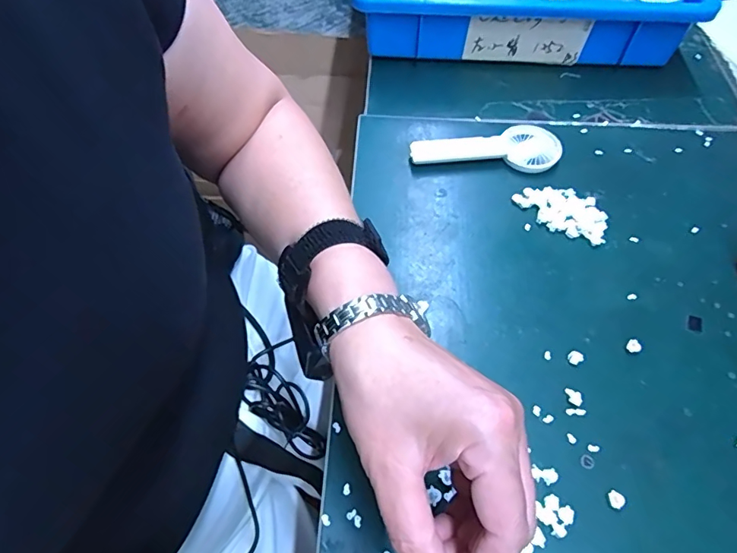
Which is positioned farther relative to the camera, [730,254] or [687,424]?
[730,254]

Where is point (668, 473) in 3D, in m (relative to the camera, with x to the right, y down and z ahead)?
(0.197, 0.129, 0.315)

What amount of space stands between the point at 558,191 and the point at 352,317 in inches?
11.27

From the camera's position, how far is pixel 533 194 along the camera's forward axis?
442 millimetres

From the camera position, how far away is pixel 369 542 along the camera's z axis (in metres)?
0.289

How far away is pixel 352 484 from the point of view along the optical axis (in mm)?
306

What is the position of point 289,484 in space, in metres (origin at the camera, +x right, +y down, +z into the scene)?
(-0.084, 0.222, 0.514)

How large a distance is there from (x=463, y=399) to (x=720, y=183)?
16.70 inches

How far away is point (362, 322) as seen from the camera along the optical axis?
0.241 m

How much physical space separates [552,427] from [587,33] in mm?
420

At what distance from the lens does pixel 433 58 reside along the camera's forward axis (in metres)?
0.553

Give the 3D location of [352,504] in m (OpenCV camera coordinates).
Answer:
(-0.010, 0.142, 0.300)

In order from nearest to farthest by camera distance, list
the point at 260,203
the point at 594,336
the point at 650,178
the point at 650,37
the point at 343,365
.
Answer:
1. the point at 343,365
2. the point at 260,203
3. the point at 594,336
4. the point at 650,178
5. the point at 650,37

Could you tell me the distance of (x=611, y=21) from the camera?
50.2cm

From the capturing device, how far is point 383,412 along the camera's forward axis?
0.715 feet

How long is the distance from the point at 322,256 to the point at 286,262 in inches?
1.28

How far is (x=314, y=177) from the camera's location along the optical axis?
1.008ft

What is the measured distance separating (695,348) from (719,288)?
6.8 cm

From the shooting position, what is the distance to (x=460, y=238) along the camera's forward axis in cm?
42.1

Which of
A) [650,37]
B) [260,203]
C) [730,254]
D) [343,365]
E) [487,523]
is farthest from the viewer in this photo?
[650,37]

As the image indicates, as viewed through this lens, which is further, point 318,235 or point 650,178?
point 650,178

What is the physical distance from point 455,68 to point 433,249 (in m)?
0.273

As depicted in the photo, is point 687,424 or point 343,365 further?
point 687,424
